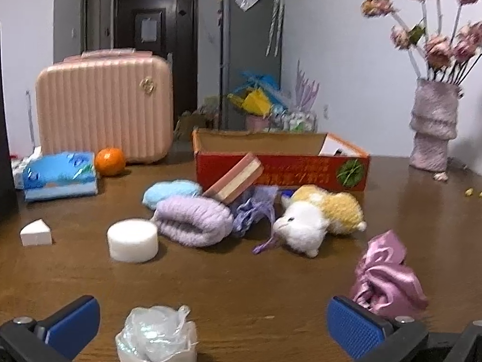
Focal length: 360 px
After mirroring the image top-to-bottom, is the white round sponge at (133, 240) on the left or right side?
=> left
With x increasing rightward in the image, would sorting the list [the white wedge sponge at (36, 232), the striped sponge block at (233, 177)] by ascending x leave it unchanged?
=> yes
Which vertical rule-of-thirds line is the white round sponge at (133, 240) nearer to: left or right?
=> left
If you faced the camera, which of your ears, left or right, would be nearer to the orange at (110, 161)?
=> right
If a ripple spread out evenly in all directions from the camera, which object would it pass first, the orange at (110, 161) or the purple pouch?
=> the purple pouch
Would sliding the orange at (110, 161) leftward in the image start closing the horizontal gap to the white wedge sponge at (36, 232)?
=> yes
